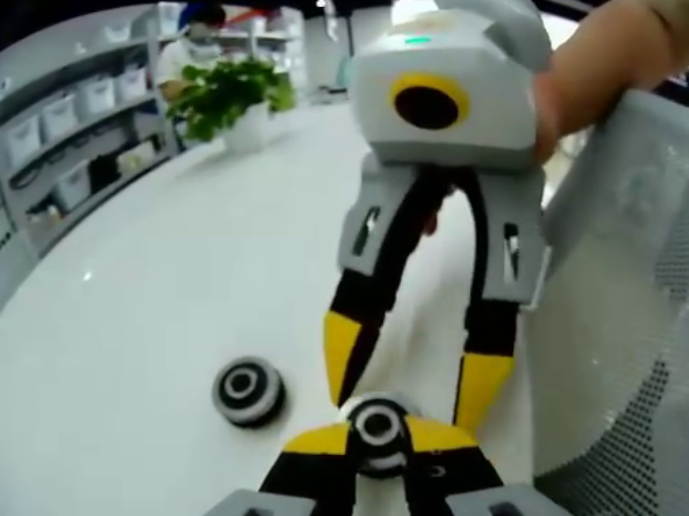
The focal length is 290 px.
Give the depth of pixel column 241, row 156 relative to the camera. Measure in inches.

It's roughly 27.3 in from the lens.

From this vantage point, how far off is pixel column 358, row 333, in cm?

Pixel column 358, row 333 sits about 13.3 cm away.

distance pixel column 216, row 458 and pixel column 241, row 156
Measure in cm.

They're about 71.2 cm apart.

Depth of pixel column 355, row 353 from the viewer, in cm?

I'd say 13.6 cm.

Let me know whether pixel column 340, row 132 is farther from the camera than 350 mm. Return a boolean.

True

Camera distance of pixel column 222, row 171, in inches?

It's about 24.0 in away.

